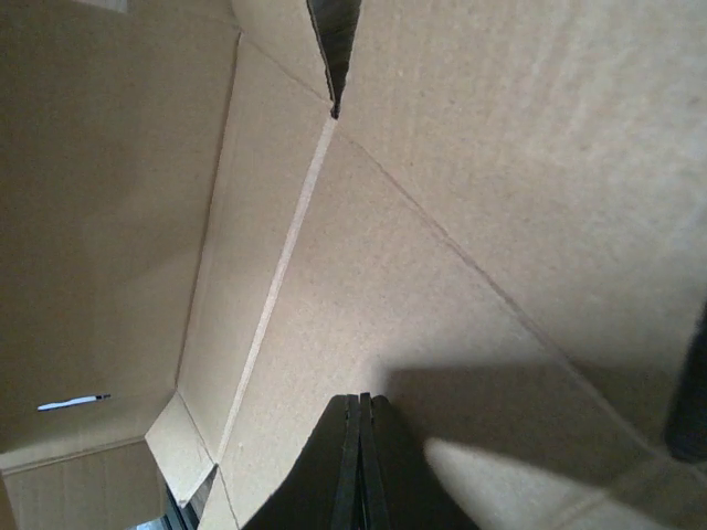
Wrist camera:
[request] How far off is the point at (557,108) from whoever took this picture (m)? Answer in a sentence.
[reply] From the lens, the point at (557,108) is about 0.060 m away.
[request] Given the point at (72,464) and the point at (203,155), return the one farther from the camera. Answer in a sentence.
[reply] Of the pair the point at (72,464) and the point at (203,155), the one farther out is the point at (72,464).
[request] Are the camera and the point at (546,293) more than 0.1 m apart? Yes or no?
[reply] no
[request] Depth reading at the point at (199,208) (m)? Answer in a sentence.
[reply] The picture puts the point at (199,208) at a depth of 0.159 m.
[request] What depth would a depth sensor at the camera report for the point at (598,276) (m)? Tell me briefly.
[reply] The point at (598,276) is at a depth of 0.058 m.
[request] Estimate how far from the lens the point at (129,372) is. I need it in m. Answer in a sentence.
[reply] The estimated depth of the point at (129,372) from the camera is 0.196 m.
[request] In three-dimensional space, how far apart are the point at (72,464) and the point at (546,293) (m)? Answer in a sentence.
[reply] A straight line from the point at (72,464) to the point at (546,293) would be 0.247 m long.
